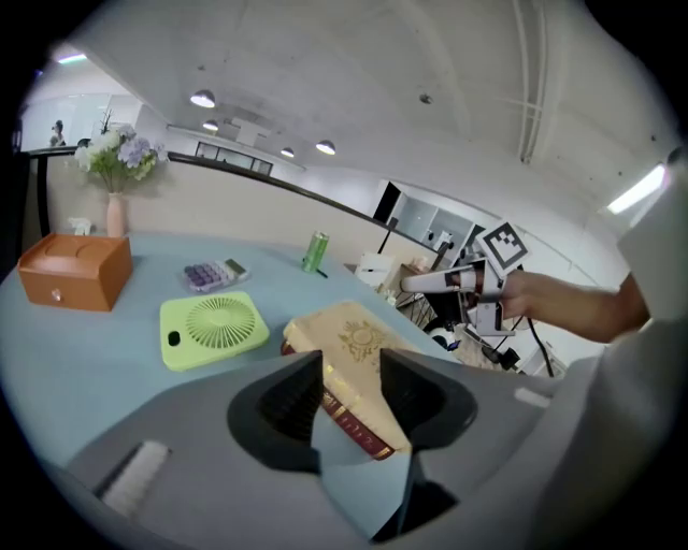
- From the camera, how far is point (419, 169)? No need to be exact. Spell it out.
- three hundred centimetres
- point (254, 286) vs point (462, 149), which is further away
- point (462, 149)
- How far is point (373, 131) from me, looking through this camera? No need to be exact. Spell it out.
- three hundred forty-five centimetres
